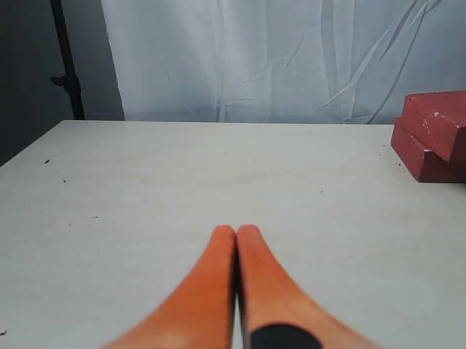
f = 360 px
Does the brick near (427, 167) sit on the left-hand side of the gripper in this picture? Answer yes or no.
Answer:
No
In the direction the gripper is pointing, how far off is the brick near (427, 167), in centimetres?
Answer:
Around 35 cm to go.
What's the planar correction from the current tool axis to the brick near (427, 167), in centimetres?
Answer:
The gripper should go 26 cm right and 11 cm down.
